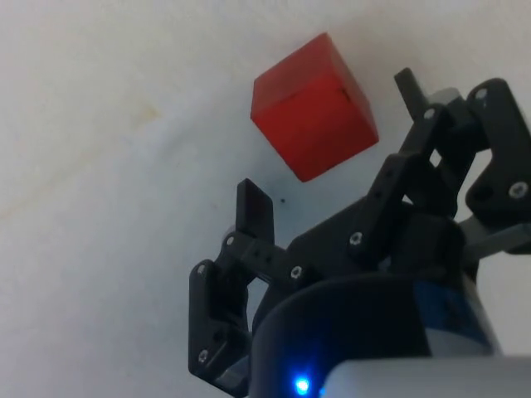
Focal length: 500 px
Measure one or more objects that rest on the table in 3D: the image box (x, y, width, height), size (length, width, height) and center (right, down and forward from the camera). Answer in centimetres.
- red cube: [251, 33, 127, 149]; [5.1, 5.0, 5.3]; [2.7, -5.2, 27.7] cm

